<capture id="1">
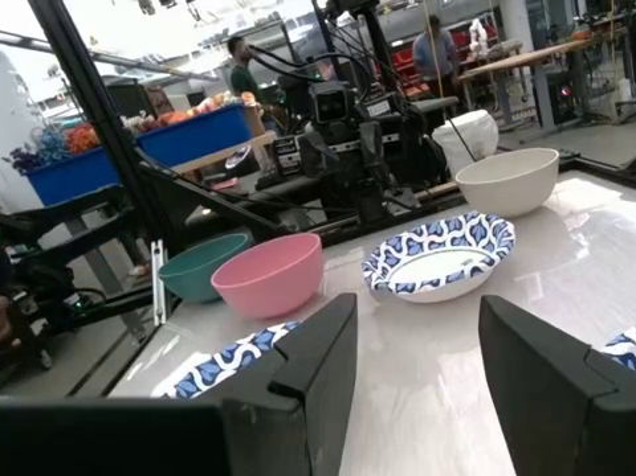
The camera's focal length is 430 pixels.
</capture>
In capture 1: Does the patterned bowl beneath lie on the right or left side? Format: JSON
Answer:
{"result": "left"}
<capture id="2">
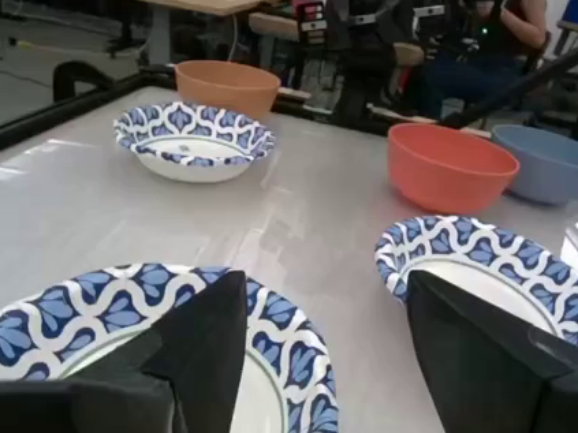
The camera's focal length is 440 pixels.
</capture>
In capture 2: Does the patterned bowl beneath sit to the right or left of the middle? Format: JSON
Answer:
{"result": "left"}
